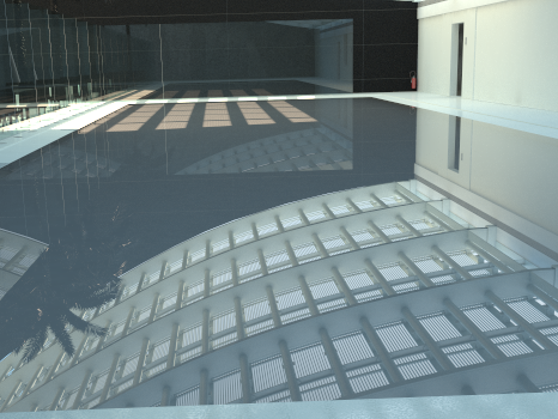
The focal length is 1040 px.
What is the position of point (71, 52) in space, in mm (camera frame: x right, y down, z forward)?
(-5979, -4424, 31252)

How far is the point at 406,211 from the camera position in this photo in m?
9.79

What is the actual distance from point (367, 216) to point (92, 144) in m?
10.6

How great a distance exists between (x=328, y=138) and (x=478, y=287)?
42.3 ft

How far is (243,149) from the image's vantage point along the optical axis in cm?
1731

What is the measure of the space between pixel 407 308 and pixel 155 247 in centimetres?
281

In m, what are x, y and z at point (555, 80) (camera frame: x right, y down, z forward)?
(6.33, -2.87, 25.12)

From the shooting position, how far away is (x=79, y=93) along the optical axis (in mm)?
32617

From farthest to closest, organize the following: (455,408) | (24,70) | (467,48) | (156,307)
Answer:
(467,48), (24,70), (156,307), (455,408)

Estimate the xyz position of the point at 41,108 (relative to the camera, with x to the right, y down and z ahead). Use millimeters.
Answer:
(-5575, -2314, 25226)

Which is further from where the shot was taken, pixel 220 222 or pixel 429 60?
pixel 429 60

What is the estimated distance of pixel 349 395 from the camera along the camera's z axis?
4347mm

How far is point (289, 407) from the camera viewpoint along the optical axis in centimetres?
419

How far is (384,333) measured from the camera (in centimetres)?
537

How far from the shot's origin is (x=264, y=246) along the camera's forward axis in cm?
810

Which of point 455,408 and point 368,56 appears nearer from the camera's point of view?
point 455,408

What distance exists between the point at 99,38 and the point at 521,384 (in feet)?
120

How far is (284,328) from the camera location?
18.1 ft

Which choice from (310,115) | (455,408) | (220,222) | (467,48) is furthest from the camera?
(467,48)

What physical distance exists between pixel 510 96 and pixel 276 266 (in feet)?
74.3

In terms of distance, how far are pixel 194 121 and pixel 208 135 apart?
525cm

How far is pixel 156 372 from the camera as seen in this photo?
4741 mm

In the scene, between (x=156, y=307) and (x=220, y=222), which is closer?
(x=156, y=307)
